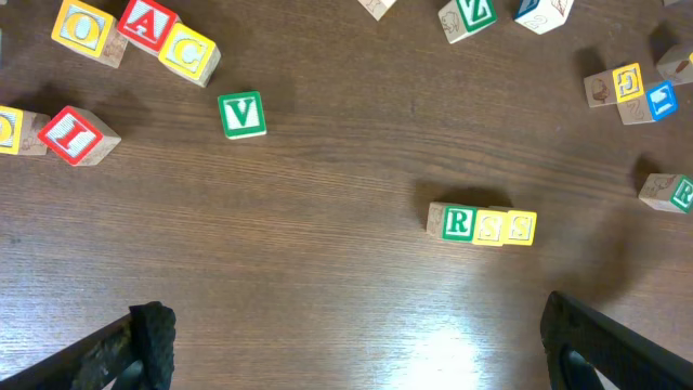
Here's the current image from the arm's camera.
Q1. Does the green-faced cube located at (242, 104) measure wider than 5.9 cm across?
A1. No

